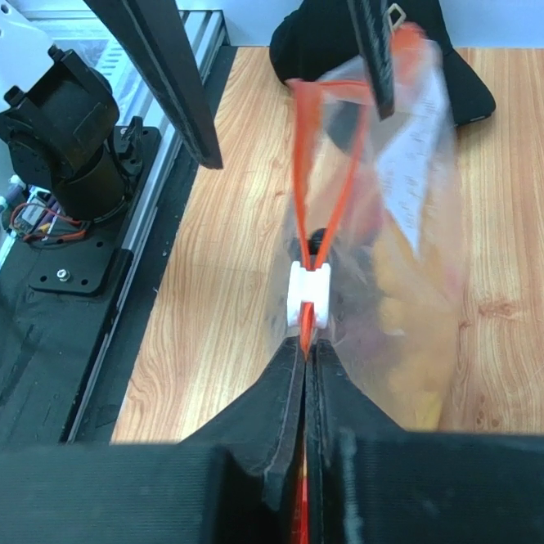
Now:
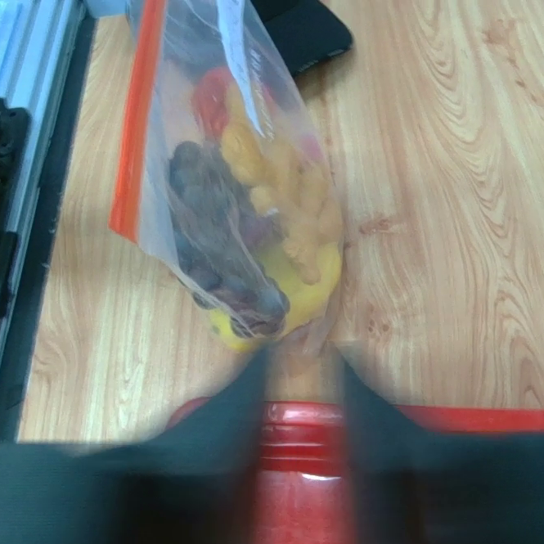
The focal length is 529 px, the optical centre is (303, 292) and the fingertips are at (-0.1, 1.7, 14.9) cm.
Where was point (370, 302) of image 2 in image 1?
[481, 391]
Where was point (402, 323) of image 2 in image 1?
[514, 421]
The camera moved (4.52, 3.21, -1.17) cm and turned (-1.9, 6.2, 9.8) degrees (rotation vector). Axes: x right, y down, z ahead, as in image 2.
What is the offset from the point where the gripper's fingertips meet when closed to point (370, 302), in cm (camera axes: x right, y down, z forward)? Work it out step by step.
In image 1: (481, 391)
Lens distortion: small
With the camera's turn undone = (481, 391) rotated by (1.9, -6.2, -9.8) degrees = (431, 344)
Shift in x = 431 - 370 = 61 px
Pixels from centre = 431 - 303 = 128 px
Depth = (focal length * move right - pixels from centre * move ahead) / shift = (529 * 4.52 - 128 * (-1.17)) / 61 = (2391.08 - (-149.76)) / 61 = 2540.84 / 61 = 41.7 cm
Right of the camera = (x - centre x) * depth / focal length = (370 - 303) * 41.7 / 529 = 5.3 cm
Down from the camera = (y - centre y) * depth / focal length = (302 - 292) * 41.7 / 529 = 0.8 cm
Offset = (right, down, depth) - fingertips = (5.3, 0.8, 41.7) - (-0.1, 1.7, 14.9) = (5.4, -0.9, 26.8) cm
Between the fingers? no
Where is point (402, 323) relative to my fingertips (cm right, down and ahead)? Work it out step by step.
In image 1: (514, 421)
Lens distortion: small
With the camera's turn undone = (514, 421) rotated by (1.9, -6.2, -9.8) degrees = (466, 367)
Shift in x = 466 - 402 = 64 px
Pixels from centre = 466 - 303 = 163 px
Depth = (focal length * move right - pixels from centre * move ahead) / shift = (529 * 4.52 - 163 * (-1.17)) / 64 = (2391.08 - (-190.71)) / 64 = 2581.79 / 64 = 40.3 cm
Right of the camera = (x - centre x) * depth / focal length = (402 - 303) * 40.3 / 529 = 7.5 cm
Down from the camera = (y - centre y) * depth / focal length = (323 - 292) * 40.3 / 529 = 2.4 cm
Offset = (right, down, depth) - fingertips = (7.5, 2.4, 40.3) - (-0.1, 1.7, 14.9) = (7.6, 0.7, 25.4) cm
Between the fingers? no
